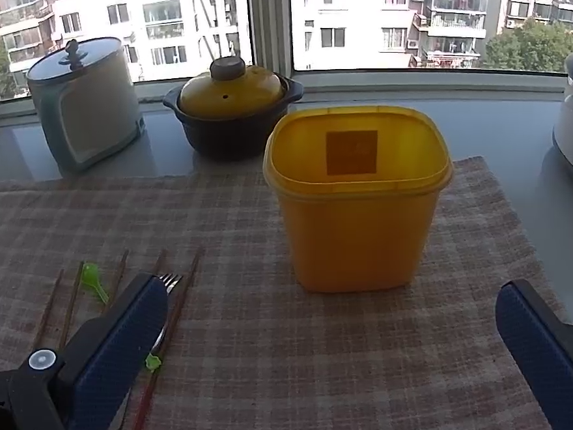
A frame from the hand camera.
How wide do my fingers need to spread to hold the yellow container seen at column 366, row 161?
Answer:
approx. 118 mm
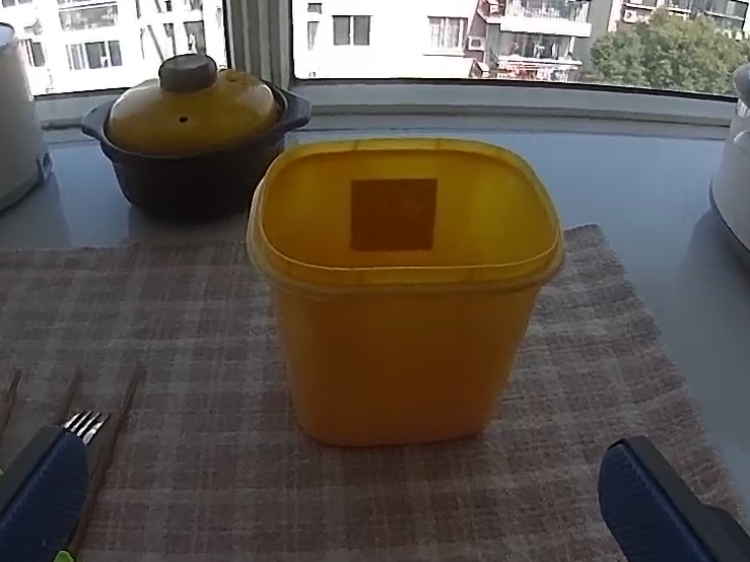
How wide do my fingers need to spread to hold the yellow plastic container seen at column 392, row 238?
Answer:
approx. 118 mm
